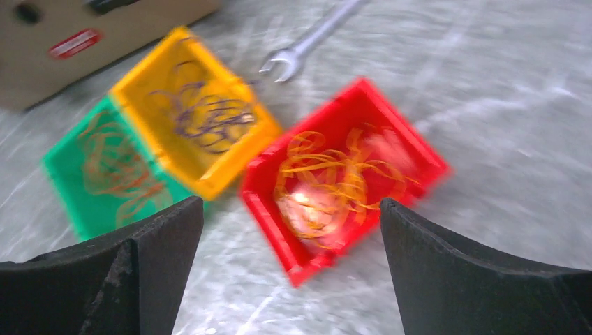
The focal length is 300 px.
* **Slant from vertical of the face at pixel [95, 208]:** 16 deg
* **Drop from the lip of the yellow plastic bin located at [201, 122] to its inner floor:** 0.075 meters
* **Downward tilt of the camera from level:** 68 deg
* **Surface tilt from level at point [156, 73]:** 77 deg
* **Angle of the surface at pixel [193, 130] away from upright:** 87 deg
